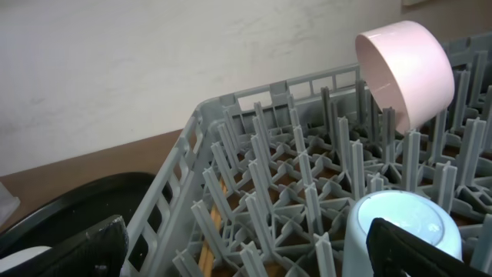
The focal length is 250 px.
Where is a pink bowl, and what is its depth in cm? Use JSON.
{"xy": [403, 73], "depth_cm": 22.0}
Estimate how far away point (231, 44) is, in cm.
55.7
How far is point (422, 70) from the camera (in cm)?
21.9
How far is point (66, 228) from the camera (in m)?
0.414
